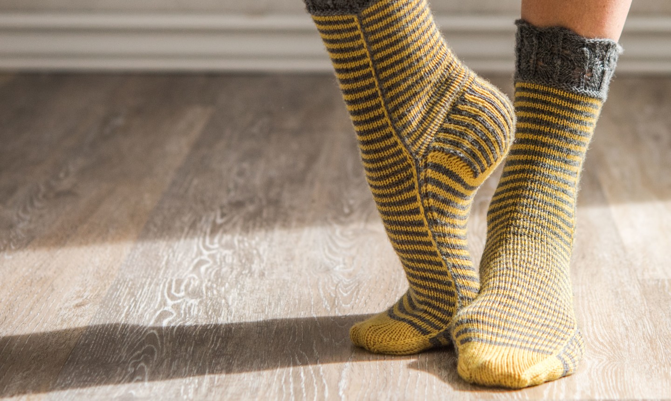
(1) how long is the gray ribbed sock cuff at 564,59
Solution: About 9.4 cm
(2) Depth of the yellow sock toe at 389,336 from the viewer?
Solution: About 97.6 cm
